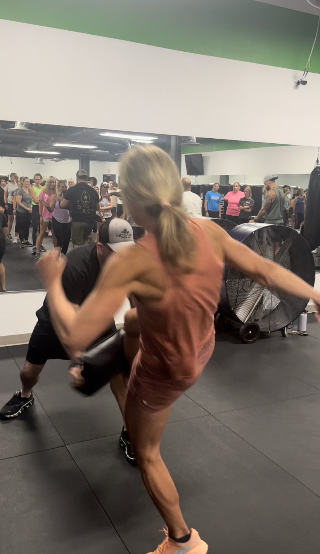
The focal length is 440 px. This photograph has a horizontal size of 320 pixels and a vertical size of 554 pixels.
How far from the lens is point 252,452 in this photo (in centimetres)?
243

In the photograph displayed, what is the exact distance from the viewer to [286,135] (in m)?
4.94

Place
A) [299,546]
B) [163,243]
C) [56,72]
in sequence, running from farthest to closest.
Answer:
[56,72], [299,546], [163,243]

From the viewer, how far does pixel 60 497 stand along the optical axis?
2033 millimetres

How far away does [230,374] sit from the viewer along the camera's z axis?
11.4 ft

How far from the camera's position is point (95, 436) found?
2527 mm

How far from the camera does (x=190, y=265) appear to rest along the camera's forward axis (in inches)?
50.3

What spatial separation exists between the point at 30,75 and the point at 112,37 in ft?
2.74

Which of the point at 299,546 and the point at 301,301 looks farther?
the point at 301,301

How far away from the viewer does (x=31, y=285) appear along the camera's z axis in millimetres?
4016

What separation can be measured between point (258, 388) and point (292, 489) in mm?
1135

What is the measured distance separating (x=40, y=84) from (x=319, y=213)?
10.9ft

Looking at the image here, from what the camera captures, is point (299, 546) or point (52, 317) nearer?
point (52, 317)

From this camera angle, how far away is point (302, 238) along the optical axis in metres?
4.07

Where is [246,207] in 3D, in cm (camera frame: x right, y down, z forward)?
(97, -78, 498)

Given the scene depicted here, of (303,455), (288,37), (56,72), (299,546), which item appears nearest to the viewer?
(299,546)

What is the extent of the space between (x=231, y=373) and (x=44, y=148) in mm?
2445

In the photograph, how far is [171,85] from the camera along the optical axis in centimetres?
419

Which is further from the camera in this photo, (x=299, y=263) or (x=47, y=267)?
(x=299, y=263)

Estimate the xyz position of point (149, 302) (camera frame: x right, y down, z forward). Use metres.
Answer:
(-0.03, 0.07, 1.28)

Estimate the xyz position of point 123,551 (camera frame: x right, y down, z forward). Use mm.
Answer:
(-143, 1074, 1730)

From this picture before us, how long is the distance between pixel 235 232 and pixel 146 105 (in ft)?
4.72

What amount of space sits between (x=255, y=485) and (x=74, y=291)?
130cm
